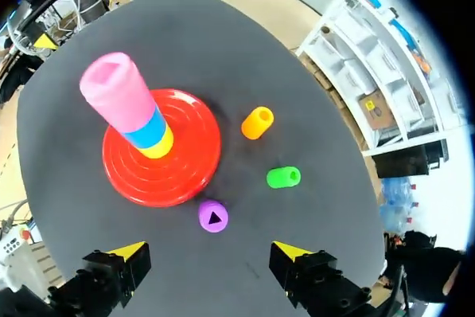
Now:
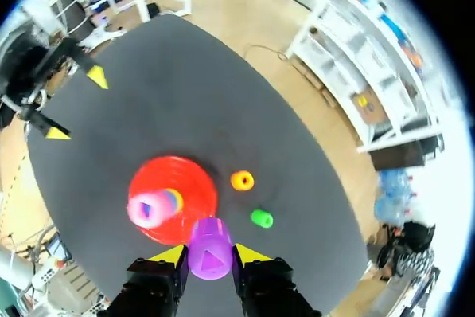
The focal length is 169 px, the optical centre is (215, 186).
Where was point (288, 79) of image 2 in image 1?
hidden
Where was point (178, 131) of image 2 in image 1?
[183, 72]
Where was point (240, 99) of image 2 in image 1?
[255, 53]
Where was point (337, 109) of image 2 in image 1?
[344, 111]
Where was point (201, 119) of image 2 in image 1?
[211, 63]
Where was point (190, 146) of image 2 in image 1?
[195, 86]
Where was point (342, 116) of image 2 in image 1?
[349, 118]
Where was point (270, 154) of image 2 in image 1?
[288, 107]
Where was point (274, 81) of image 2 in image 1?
hidden
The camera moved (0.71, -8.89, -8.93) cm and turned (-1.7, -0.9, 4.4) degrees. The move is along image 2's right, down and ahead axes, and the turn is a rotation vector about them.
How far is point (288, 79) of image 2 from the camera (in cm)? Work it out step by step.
In image 1: hidden, so can't triangulate
Estimated depth ≈ 110.2 cm
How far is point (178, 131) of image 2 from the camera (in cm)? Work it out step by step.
In image 1: (183, 72)
Lens distortion: too large to triangulate
Estimated depth ≈ 32.5 cm
